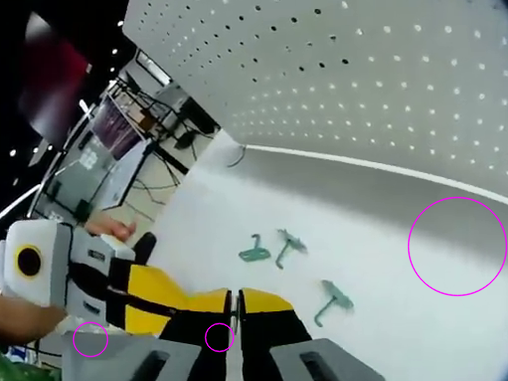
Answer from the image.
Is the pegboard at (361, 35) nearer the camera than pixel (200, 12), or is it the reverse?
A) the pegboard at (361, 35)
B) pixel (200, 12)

A

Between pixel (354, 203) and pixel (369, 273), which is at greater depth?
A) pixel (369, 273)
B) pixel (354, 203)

B

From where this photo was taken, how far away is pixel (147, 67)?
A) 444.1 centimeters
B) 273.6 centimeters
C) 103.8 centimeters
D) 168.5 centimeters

A

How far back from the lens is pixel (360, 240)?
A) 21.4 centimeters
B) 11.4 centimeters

A

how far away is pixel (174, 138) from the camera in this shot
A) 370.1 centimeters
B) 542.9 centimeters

A

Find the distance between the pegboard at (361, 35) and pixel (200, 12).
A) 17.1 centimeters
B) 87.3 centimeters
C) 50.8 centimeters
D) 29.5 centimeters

A

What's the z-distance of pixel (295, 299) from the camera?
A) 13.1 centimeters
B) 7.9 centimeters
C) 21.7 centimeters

C

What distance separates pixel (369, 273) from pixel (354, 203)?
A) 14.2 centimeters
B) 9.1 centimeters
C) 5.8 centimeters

B

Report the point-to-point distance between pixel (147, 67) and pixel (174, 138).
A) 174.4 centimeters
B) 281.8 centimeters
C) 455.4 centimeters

B

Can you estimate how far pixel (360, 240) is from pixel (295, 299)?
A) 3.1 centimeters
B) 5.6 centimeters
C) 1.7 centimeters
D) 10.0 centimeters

D

